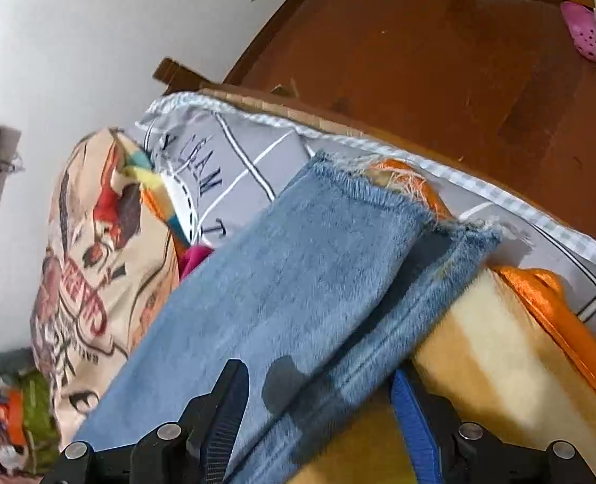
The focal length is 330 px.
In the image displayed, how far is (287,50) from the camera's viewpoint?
4.279 feet

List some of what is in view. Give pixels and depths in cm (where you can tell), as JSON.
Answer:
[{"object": "pink clog", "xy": [580, 29]}, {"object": "bed", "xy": [529, 213]}, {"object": "floor", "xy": [433, 42], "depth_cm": 81.7}]

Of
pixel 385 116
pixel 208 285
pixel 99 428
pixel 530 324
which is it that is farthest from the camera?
pixel 385 116

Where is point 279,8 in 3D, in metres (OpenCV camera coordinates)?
(-0.109, -1.199, 1.370)

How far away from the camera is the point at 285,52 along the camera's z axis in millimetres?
1310

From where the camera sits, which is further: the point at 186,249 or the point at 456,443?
the point at 186,249

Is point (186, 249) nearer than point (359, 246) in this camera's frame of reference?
No

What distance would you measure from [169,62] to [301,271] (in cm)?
83.7

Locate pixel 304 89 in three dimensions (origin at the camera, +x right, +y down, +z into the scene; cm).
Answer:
(1.9, -57.3, 113.8)

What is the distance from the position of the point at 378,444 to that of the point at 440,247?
0.265 ft

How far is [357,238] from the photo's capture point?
14.3 cm

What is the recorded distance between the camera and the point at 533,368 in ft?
0.272

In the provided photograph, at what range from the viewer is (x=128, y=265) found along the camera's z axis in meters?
0.357

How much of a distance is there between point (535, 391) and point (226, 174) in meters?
0.284

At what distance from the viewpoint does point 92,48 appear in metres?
1.010

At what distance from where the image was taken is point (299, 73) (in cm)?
119.5

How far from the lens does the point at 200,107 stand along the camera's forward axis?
0.408m

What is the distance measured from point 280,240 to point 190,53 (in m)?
1.503
